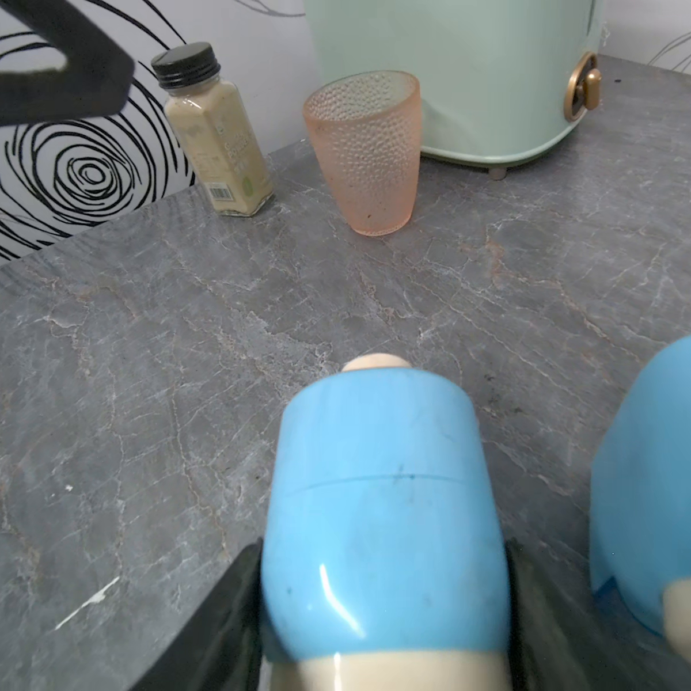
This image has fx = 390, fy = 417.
Looking through the camera, the blue pencil sharpener is about 7.9 cm away.
The pink dimpled cup is roughly 6.5 cm across.
The pink dimpled cup and the black-capped spice jar differ in depth, and the closer of them is the pink dimpled cup.
The breadth of the black-capped spice jar is about 5.4 cm.
